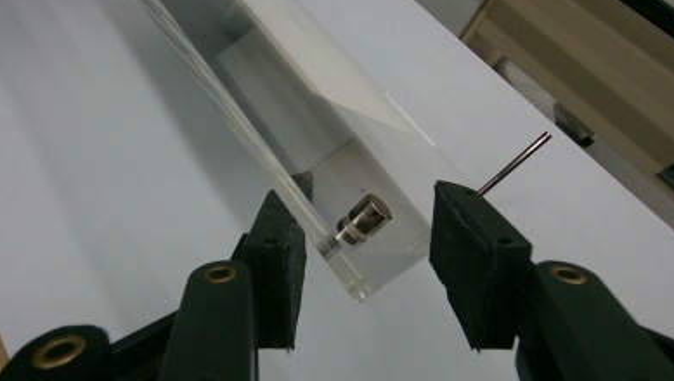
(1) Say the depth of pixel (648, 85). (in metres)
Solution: Approximately 1.145 metres.
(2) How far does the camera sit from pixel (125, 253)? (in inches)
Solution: Approximately 6.7 inches.
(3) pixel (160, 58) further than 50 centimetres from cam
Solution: No.
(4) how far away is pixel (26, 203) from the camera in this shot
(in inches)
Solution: Approximately 6.6 inches.
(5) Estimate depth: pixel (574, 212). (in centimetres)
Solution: Approximately 33.7 centimetres.
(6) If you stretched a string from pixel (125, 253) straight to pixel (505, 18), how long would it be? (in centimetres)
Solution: Approximately 151.3 centimetres.
